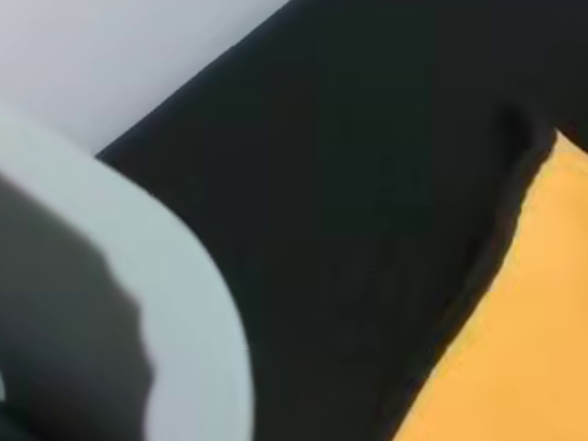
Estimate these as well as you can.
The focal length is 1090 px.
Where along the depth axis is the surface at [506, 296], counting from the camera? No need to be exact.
0.39 m
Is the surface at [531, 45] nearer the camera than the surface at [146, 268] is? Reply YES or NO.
NO
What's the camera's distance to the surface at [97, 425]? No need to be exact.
0.15 m
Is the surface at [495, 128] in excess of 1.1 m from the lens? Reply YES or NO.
NO
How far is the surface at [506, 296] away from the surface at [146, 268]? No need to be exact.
0.29 m
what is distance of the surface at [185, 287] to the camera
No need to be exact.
0.11 m
